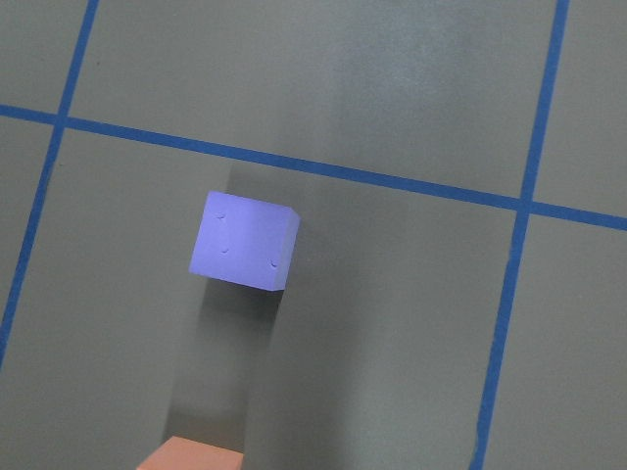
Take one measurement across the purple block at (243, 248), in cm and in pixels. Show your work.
Real span ≈ 5.9 cm
Opposite edges: (236, 282), (254, 200)
Span in the image = √((254 - 236)² + (282 - 200)²) = 84 px
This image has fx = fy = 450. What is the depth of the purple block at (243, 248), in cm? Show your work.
Depth = focal length · real span / span in the image = 450 · 5.9 / 84 = 31.6 cm
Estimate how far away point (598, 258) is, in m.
0.353
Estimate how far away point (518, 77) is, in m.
0.371
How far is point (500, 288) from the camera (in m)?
0.357
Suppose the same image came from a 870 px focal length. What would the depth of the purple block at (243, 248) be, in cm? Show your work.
Depth = focal length · real span / span in the image = 870 · 5.9 / 84 = 61.1 cm
